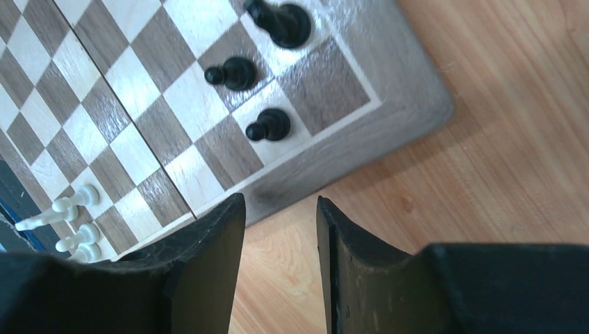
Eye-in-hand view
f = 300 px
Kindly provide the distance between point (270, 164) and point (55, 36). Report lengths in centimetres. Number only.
15.2
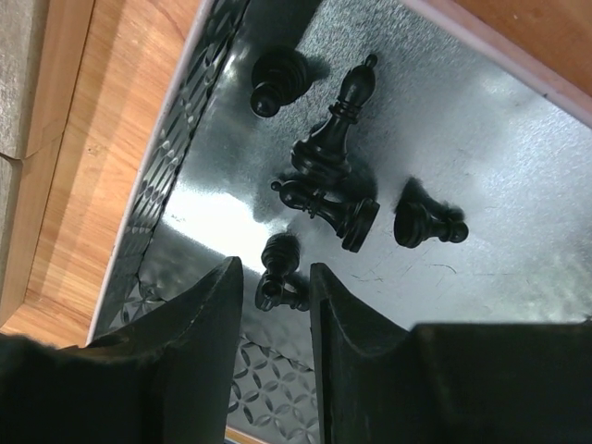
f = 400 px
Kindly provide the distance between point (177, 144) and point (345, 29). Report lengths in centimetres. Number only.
5.9
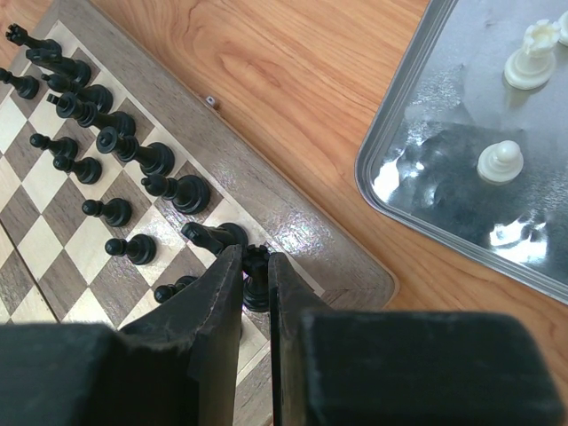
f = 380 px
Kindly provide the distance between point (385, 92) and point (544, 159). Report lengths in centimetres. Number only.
7.3
